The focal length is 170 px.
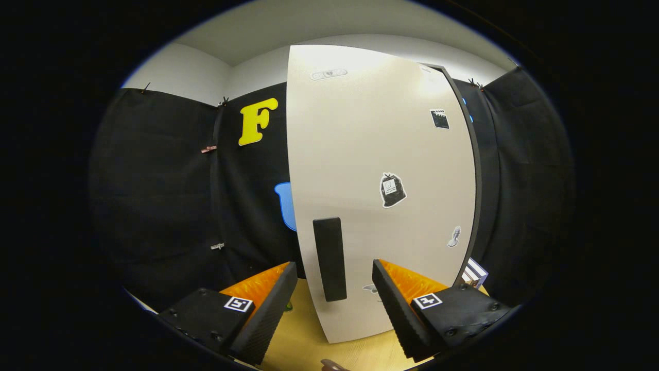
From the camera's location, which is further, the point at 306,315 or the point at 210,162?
the point at 210,162

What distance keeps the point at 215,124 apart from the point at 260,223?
858mm

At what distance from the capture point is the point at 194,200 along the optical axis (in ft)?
2.396

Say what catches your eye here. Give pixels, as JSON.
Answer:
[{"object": "white wall", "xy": [180, 72]}, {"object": "black upright handle", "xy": [329, 257]}, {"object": "shoe cabinet door", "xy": [370, 154]}]

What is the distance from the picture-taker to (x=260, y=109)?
2.776ft

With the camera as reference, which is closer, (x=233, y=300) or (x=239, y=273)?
(x=233, y=300)

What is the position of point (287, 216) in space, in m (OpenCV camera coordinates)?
(-0.229, 0.136, 0.809)

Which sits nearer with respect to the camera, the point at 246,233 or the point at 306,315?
the point at 306,315

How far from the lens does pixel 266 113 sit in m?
0.840

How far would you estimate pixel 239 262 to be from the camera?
2.792 feet

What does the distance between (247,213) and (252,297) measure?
888 millimetres

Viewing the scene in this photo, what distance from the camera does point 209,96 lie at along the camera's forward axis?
0.821 meters

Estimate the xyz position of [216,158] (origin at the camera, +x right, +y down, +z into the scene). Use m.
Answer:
(-0.743, -0.247, 0.869)

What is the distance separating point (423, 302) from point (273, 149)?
91.7 cm

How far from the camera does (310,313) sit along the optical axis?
20.77 inches

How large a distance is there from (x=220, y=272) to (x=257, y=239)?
38.7cm

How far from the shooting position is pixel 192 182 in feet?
2.395

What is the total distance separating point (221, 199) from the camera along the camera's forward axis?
0.859 metres
